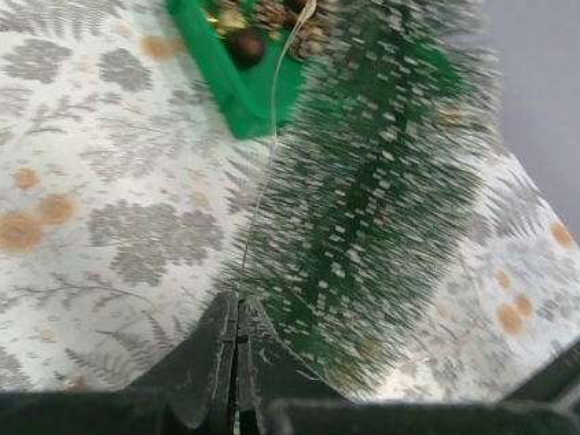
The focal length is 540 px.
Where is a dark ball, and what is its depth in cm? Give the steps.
Position in the image: (245, 43)
Edge pixels: (239, 31), (256, 64)
Span in pixels = sqrt((256 - 239)^2 + (64 - 31)^2) = 37 px
True span: about 4.2 cm
Depth = focal length * true span / span in pixels = 540 * 4.2 / 37 = 61.3 cm
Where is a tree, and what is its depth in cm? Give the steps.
Position in the image: (373, 184)
Edge pixels: (295, 118), (480, 184)
Span in pixels = sqrt((480 - 295)^2 + (184 - 118)^2) = 196 px
True span: about 7.9 cm
Depth = focal length * true span / span in pixels = 540 * 7.9 / 196 = 21.8 cm
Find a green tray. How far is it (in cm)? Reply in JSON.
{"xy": [242, 93], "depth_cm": 55.4}
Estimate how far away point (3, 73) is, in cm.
52.0
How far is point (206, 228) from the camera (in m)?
0.532
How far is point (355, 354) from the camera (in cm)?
25.4
